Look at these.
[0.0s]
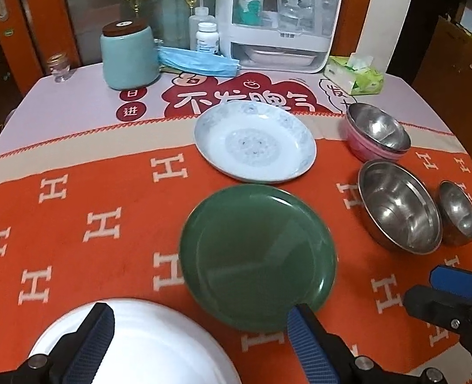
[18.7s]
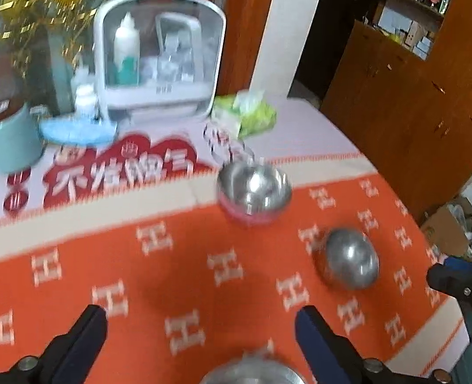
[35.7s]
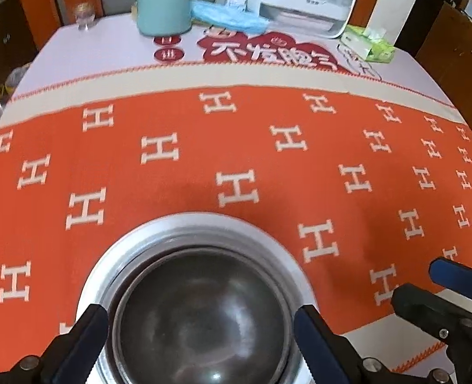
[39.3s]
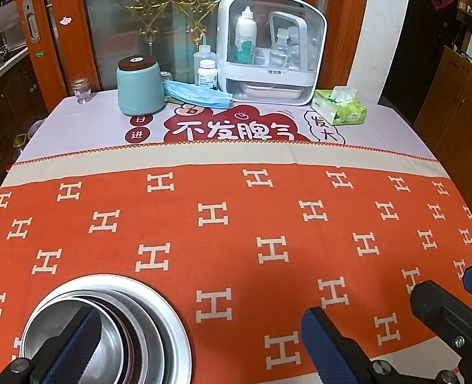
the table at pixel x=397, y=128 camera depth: 29.8 in.
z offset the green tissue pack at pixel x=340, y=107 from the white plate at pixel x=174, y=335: 14.7 in.
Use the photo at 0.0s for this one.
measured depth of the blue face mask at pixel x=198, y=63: 20.8 in.
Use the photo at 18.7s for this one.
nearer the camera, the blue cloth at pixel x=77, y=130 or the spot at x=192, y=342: The spot at x=192, y=342.
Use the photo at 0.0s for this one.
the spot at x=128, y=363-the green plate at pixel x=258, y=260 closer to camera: The spot at x=128, y=363.
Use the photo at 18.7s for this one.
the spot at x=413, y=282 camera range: 18.2 in.
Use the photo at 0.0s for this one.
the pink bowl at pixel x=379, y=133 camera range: 16.8 in.
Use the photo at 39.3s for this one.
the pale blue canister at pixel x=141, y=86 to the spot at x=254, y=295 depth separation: 8.8 in.
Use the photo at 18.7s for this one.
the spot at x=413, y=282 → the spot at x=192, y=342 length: 18.5 in.
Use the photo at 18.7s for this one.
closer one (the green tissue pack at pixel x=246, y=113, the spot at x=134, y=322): The spot at x=134, y=322.
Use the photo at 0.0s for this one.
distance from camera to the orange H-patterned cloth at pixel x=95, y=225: 11.7 in.
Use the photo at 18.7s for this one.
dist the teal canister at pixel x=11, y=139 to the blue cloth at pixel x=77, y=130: 5.6 in.
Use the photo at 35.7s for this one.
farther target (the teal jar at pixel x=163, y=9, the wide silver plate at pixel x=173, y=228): The teal jar.
